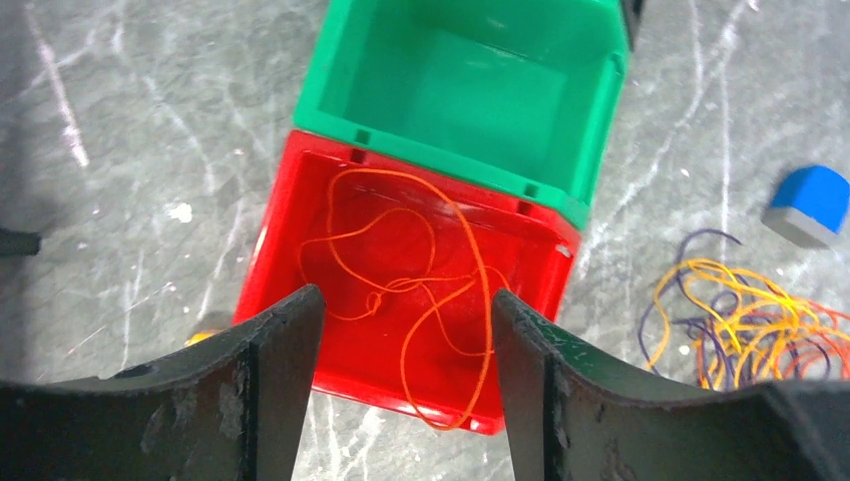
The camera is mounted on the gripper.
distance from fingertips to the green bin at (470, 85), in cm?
About 19.8 centimetres.
